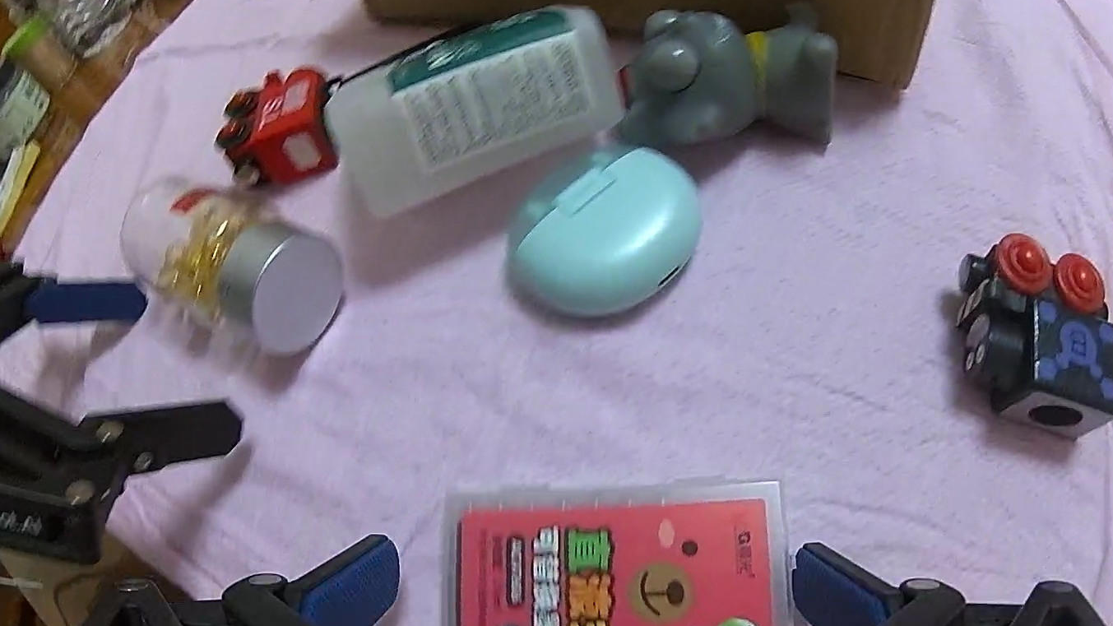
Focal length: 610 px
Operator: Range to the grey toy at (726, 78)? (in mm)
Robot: 165 mm.
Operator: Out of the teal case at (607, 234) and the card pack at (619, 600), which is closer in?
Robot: The card pack.
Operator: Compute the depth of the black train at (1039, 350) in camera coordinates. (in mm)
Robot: 133 mm.
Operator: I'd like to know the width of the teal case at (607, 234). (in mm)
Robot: 61 mm.
